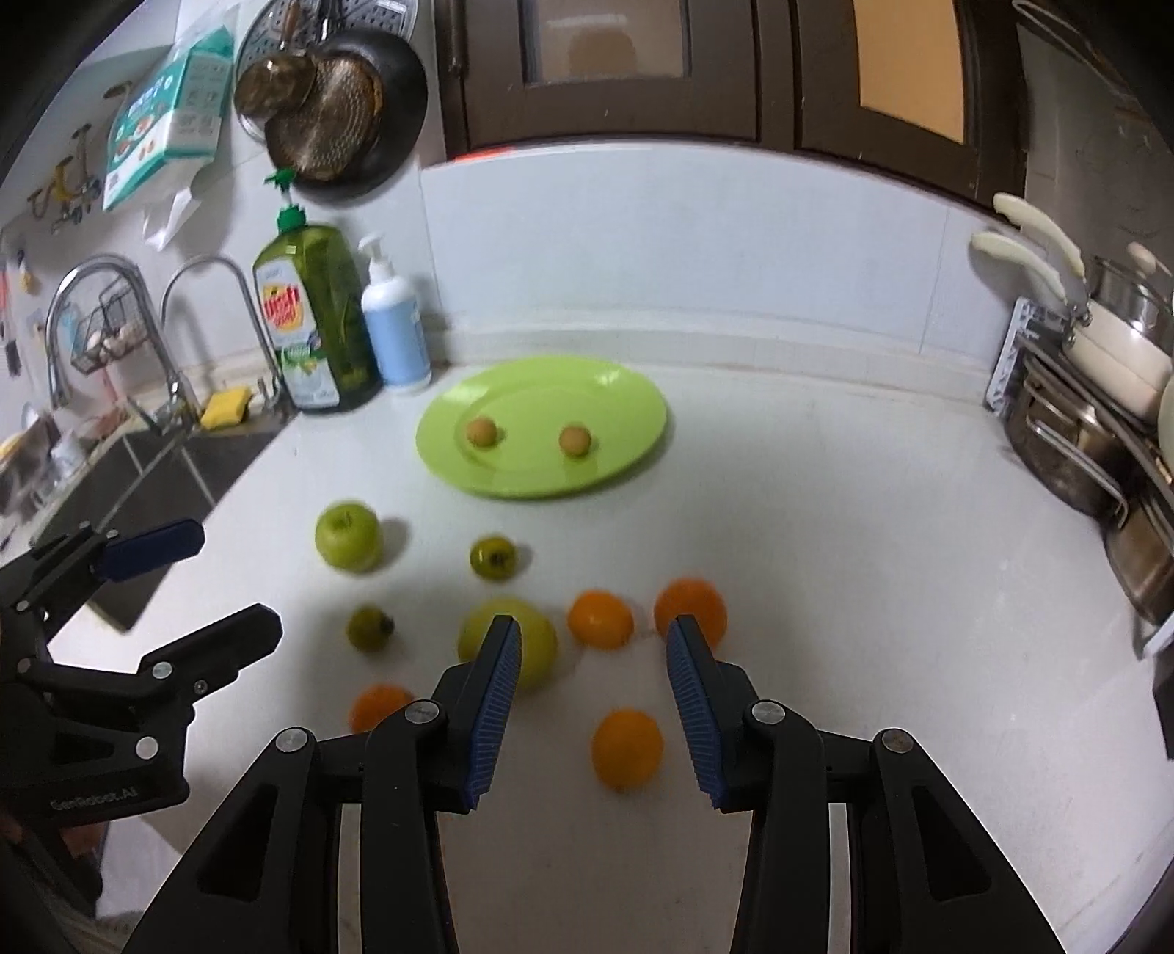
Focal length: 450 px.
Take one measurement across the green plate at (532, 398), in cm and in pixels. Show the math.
Physical size ~ 21.8 cm
Edges: (416, 439), (666, 414)
Apparent size = sqrt((666 - 416)**2 + (439 - 414)**2) = 251 px
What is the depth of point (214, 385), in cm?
58.2
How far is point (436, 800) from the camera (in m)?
0.062
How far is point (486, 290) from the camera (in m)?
0.472
